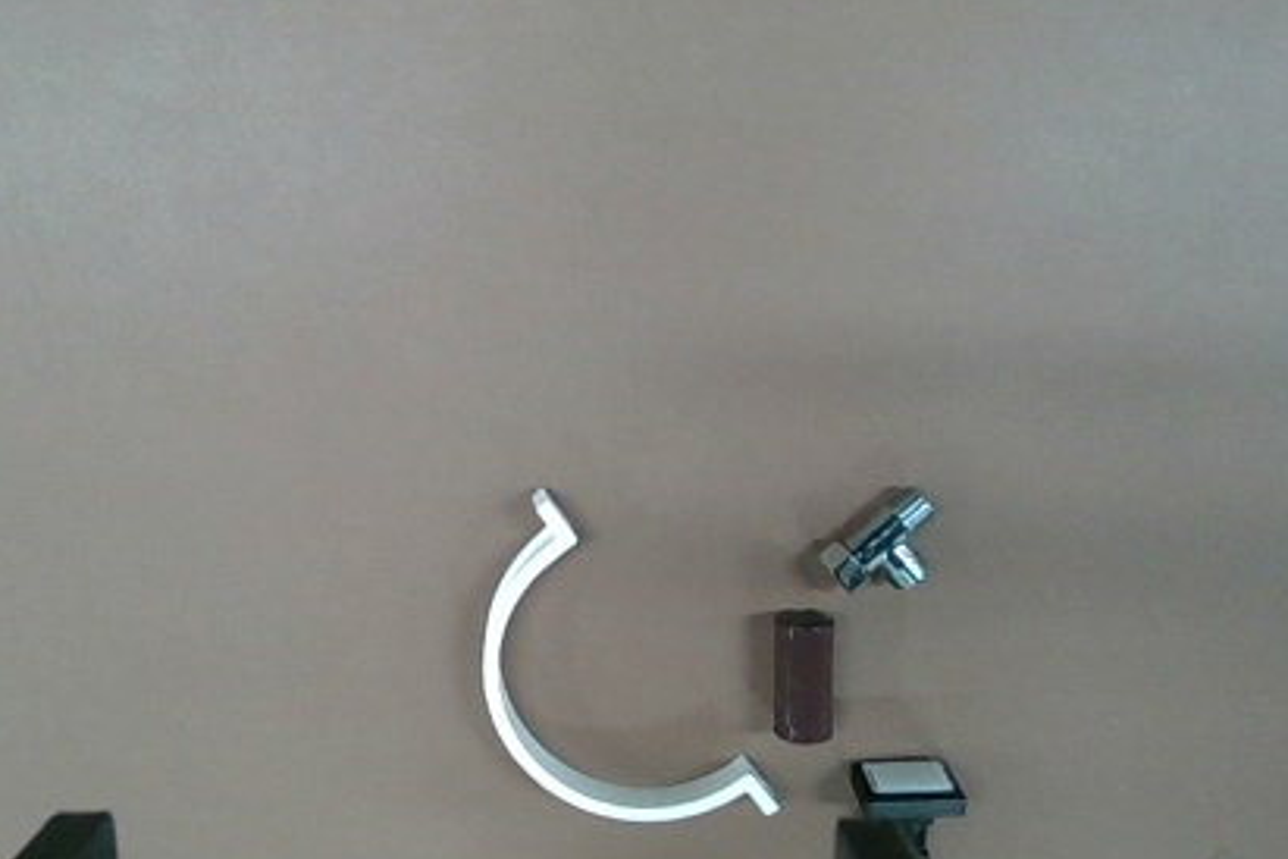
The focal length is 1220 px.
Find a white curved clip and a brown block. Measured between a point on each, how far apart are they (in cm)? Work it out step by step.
White curved clip: pixel (509, 713), depth ≈ 60.3 cm
Brown block: pixel (800, 675), depth ≈ 59.4 cm
Gap across the image ≈ 14.4 cm
Depth gap = 60.3 - 59.4 = 0.9 cm
Distance = sqrt(gap across the image^2 + depth gap^2) = sqrt(14.4^2 + 0.9^2) = 14.4 cm
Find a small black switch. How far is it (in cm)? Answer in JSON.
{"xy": [907, 785], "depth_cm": 60.4}
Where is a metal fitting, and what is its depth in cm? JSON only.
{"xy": [891, 543], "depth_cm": 59.1}
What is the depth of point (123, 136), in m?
0.568
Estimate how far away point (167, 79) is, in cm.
56.4
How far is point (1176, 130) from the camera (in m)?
0.580
